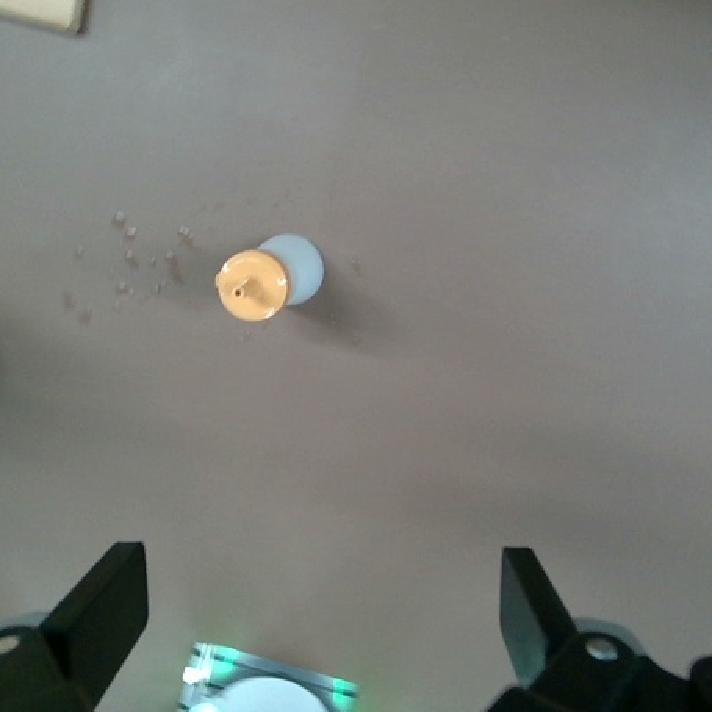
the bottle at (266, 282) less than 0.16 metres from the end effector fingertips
No.
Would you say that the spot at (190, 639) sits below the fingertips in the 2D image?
Yes.
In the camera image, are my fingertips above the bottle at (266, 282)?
No.
